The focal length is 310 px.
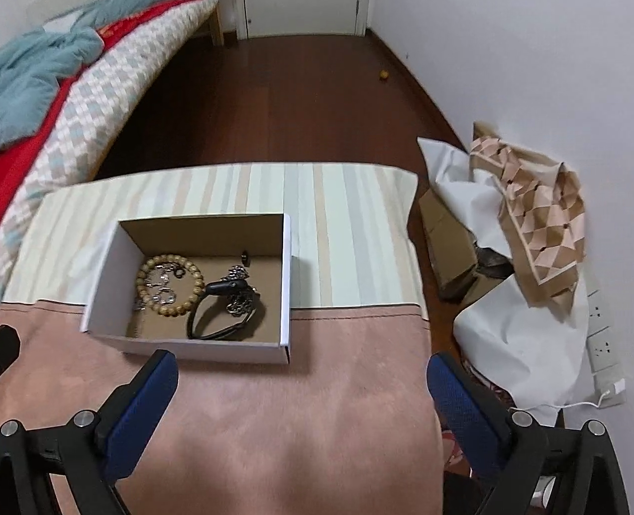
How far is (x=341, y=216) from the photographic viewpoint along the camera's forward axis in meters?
0.343

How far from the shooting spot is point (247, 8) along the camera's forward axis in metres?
1.493

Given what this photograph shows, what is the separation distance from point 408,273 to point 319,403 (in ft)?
0.518

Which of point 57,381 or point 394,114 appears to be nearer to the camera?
point 57,381

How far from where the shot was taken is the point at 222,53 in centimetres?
154.1

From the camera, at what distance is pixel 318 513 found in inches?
7.42

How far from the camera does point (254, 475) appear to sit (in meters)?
0.204

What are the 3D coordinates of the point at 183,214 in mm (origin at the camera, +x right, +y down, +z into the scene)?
(-157, -52, 337)

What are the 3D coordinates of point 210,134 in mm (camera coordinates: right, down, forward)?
(-407, -483, 1076)

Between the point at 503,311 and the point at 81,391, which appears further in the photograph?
the point at 503,311

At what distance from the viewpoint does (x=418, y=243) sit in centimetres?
84.6

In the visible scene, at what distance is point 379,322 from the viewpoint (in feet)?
0.920

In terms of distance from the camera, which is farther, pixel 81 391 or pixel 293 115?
pixel 293 115

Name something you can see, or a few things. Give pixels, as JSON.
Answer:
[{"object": "wall socket", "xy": [603, 341]}, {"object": "silver chain", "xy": [240, 299]}, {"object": "bead bracelet", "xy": [195, 294]}, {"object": "black band", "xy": [205, 321]}]

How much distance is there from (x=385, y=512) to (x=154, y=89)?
6.042ft

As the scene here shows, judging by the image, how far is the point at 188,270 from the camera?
0.294 metres

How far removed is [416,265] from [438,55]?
1.147m

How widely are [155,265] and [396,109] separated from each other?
1.251 metres
